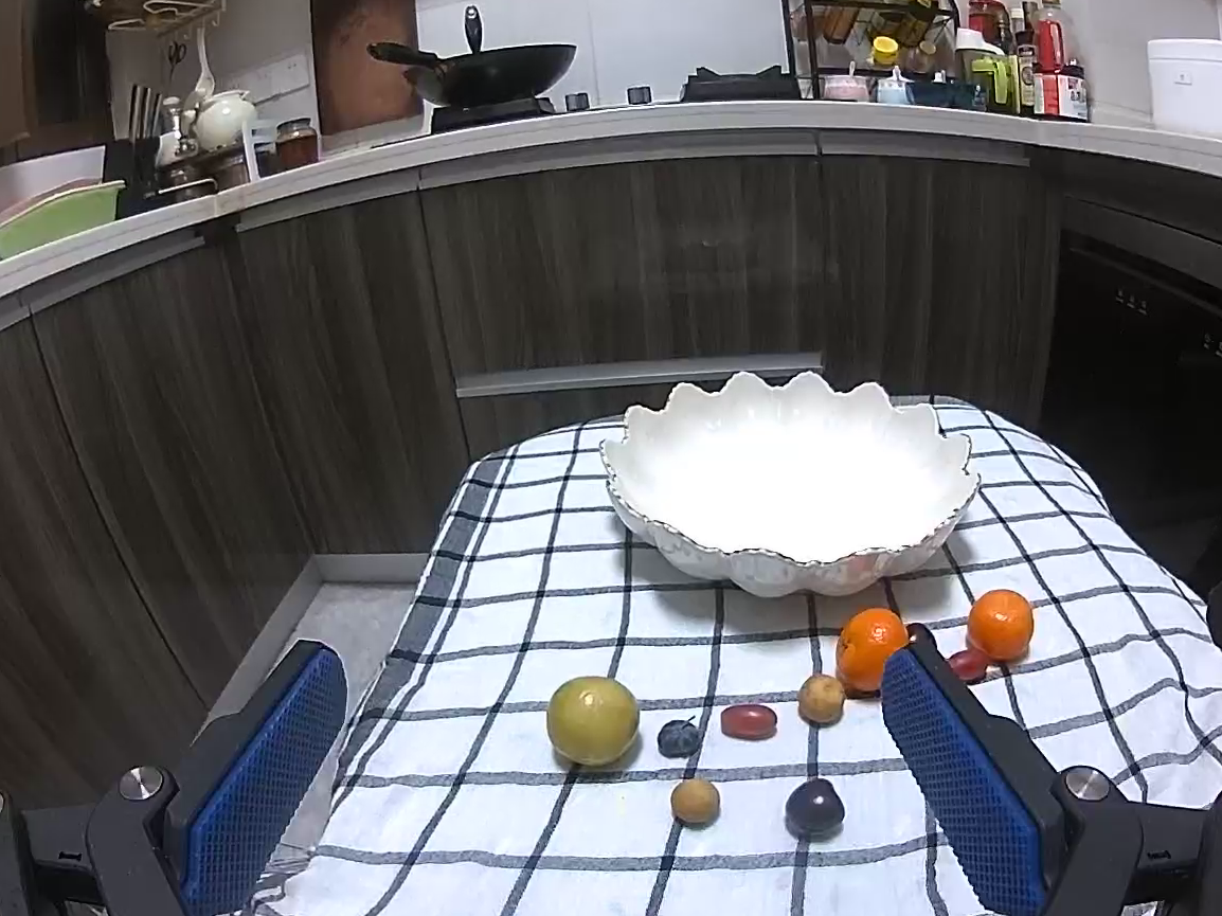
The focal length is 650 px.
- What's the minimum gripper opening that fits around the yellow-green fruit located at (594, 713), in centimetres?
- 4.4 centimetres
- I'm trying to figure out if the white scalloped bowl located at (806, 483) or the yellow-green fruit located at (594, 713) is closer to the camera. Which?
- the yellow-green fruit
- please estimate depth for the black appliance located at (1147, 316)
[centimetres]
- 60.3 centimetres
